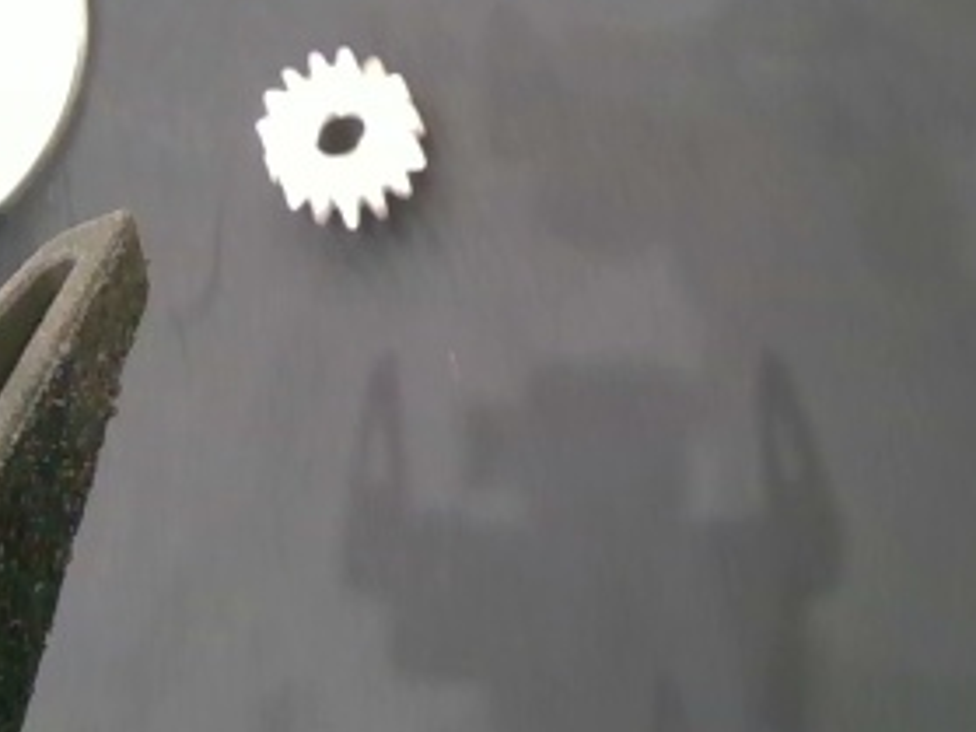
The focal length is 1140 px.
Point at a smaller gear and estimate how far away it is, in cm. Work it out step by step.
Location: (341, 127)
Edge pixels: (308, 65), (378, 218)
Span in the image = √((378 - 308)² + (218 - 65)²) = 168 px
True span ≈ 4.4 cm
Depth = focal length × true span / span in the image = 1140 × 4.4 / 168 = 29.9 cm
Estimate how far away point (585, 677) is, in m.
0.31
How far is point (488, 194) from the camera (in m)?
0.32
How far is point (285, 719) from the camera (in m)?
0.31
